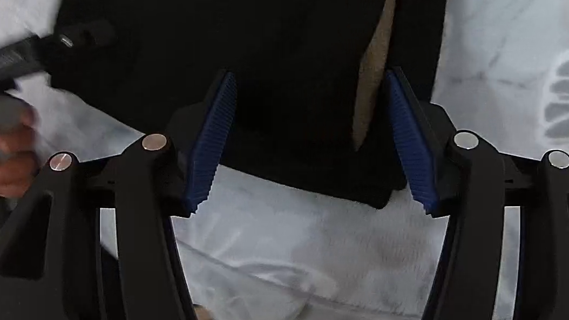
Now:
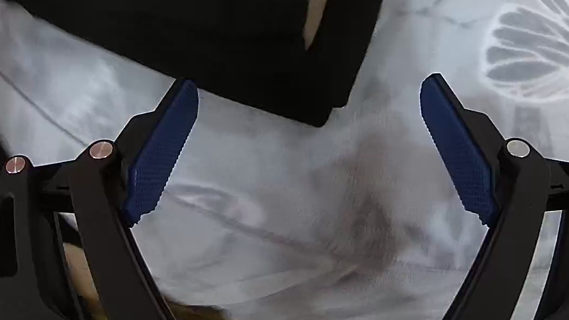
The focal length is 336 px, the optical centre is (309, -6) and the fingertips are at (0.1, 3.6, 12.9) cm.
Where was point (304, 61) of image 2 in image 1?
[358, 152]
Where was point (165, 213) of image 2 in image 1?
[245, 288]
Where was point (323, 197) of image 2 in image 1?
[390, 268]
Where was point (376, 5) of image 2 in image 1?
[430, 78]
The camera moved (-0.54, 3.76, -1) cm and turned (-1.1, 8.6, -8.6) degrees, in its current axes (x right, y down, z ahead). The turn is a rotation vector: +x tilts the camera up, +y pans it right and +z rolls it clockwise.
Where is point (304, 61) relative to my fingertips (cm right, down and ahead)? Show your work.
In image 1: (358, 152)
Lens distortion: too large to triangulate
Estimated depth ≈ 13.5 cm
Right of the camera = (x - centre x) × depth / focal length = (304 - 309) × 13.5 / 336 = -0.2 cm
Down from the camera = (y - centre y) × depth / focal length = (61 - (-6)) × 13.5 / 336 = 2.7 cm
Offset = (right, down, depth) - fingertips = (-0.2, 2.7, 13.5) - (0.1, 3.6, 12.9) = (-0.3, -0.9, 0.6) cm
If I closed now, would that point be between the fingertips? maybe
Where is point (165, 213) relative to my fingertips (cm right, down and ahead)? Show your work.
In image 1: (245, 288)
Lens distortion: too large to triangulate
Estimated depth ≈ 13.3 cm
Right of the camera ≈ -7.3 cm
Down from the camera ≈ 11.2 cm
Offset = (right, down, depth) - fingertips = (-7.3, 11.2, 13.3) - (0.1, 3.6, 12.9) = (-7.4, 7.6, 0.4) cm
If I closed now, would that point be between the fingertips? no
